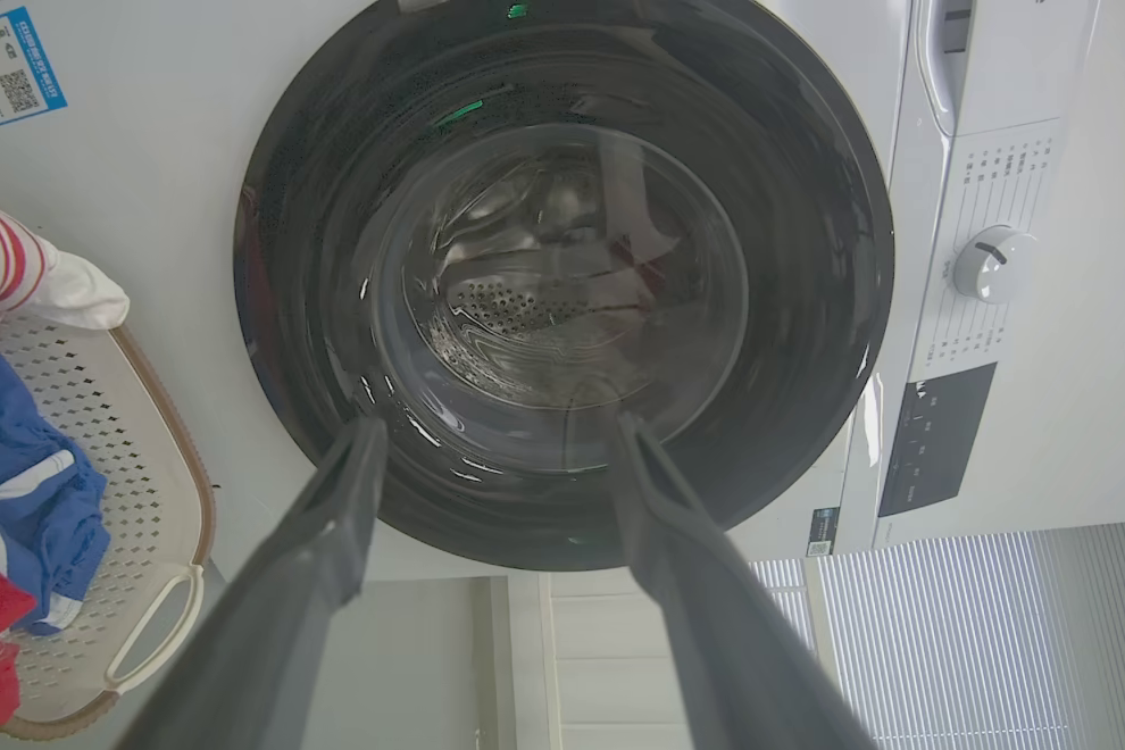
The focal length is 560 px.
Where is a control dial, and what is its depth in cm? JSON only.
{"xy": [994, 263], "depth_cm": 41.4}
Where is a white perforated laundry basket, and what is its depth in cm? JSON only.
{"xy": [85, 373], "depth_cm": 45.4}
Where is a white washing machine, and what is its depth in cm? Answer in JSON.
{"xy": [172, 123], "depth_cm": 41.1}
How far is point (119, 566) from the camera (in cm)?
49.1
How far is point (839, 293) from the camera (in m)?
0.400
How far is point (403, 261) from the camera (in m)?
0.475
